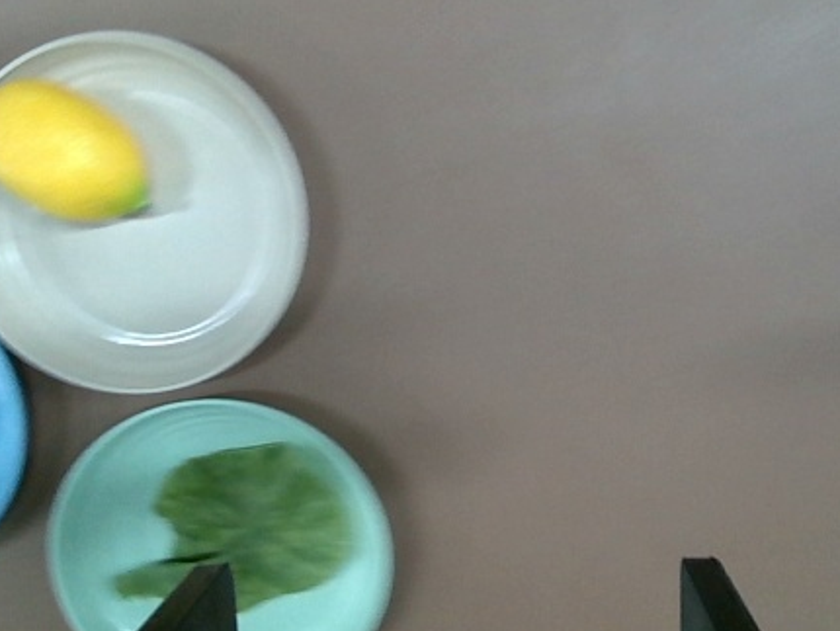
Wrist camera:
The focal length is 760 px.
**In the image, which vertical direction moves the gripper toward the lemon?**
Up.

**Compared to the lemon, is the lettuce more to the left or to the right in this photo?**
Right.

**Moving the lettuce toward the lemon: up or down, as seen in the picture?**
Up.

